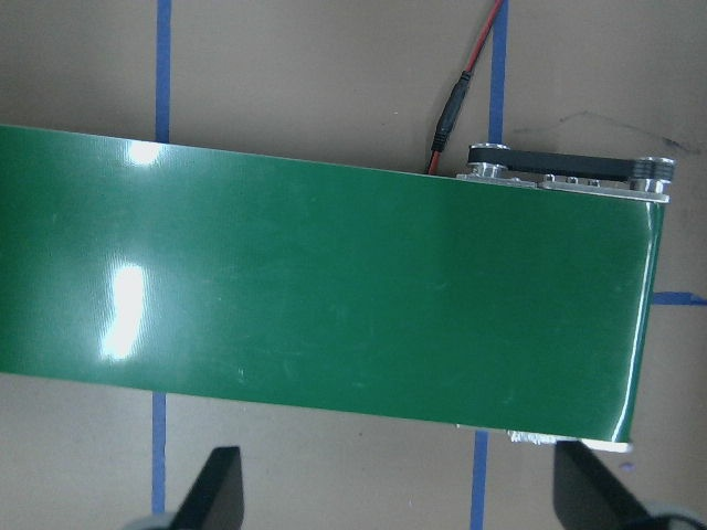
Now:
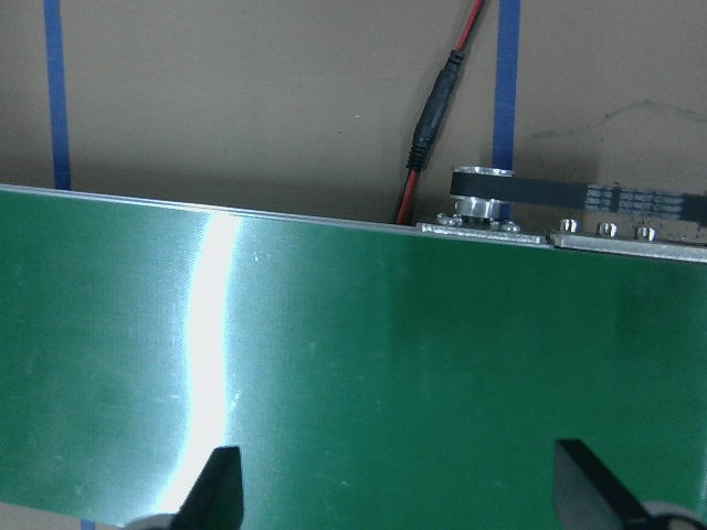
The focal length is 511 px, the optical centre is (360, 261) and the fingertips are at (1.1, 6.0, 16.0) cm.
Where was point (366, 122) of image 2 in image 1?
[401, 117]
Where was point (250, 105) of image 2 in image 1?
[316, 100]
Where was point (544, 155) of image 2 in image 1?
[521, 144]
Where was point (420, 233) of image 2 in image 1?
[457, 179]
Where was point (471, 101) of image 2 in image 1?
[474, 106]
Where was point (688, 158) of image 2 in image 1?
[611, 149]
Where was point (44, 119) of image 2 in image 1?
[151, 102]
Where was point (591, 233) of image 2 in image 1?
[564, 181]
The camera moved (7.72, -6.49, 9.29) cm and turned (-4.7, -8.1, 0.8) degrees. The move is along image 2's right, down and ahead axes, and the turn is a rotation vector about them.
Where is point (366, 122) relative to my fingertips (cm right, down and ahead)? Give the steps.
Match in image 1: (401, 117)
Lens distortion: small
Corrected for the turn = (401, 117) rotated by (4.7, 8.1, -0.8) degrees = (475, 66)
Parallax in x = 475 - 366 = 109 px
Pixels from centre = 475 - 360 = 115 px
Depth = (focal length · move right - pixels from centre · move ahead) / parallax = (511 · 7.72 - 115 · 9.29) / 109 = (3944.92 - 1068.35) / 109 = 2876.57 / 109 = 26.4 cm
Right of the camera = (x - centre x) · depth / focal length = (366 - 360) · 26.4 / 511 = 0.3 cm
Down from the camera = (y - centre y) · depth / focal length = (122 - 261) · 26.4 / 511 = -7.2 cm
Offset = (right, down, depth) - fingertips = (0.3, -7.2, 26.4) - (1.1, 6.0, 16.0) = (-0.8, -13.2, 10.4) cm
Would the fingertips close on that exact spot? no
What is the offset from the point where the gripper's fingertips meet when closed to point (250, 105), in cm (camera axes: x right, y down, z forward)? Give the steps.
Match in image 1: (316, 100)
Lens distortion: small
Corrected for the turn = (316, 100) rotated by (4.7, 8.1, -0.8) degrees = (386, 53)
Parallax in x = 386 - 250 = 136 px
Pixels from centre = 386 - 360 = 26 px
Depth = (focal length · move right - pixels from centre · move ahead) / parallax = (511 · 7.72 - 26 · 9.29) / 136 = (3944.92 - 241.54) / 136 = 3703.38 / 136 = 27.2 cm
Right of the camera = (x - centre x) · depth / focal length = (250 - 360) · 27.2 / 511 = -5.9 cm
Down from the camera = (y - centre y) · depth / focal length = (105 - 261) · 27.2 / 511 = -8.3 cm
Offset = (right, down, depth) - fingertips = (-5.9, -8.3, 27.2) - (1.1, 6.0, 16.0) = (-7.0, -14.3, 11.2) cm
Would the fingertips close on that exact spot? no
